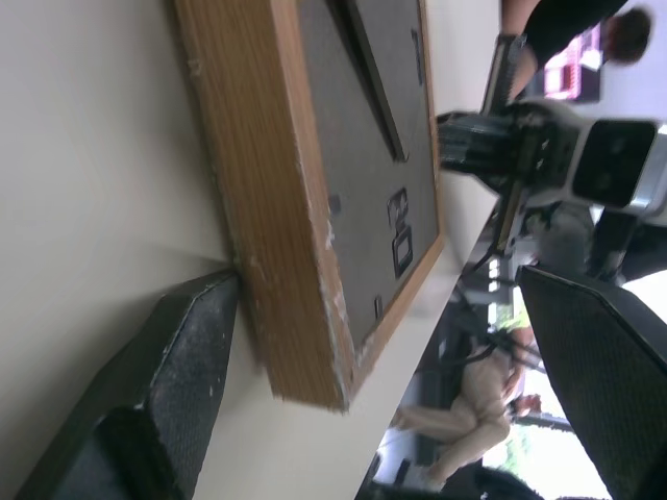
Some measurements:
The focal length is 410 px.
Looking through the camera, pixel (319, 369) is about 95 mm away.
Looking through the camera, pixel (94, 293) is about 75 mm away.
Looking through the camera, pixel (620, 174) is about 201 mm away.
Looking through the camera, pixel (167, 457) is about 60 mm away.
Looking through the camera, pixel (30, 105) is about 66 mm away.
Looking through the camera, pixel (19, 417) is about 65 mm away.
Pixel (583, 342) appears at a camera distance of 75 mm.
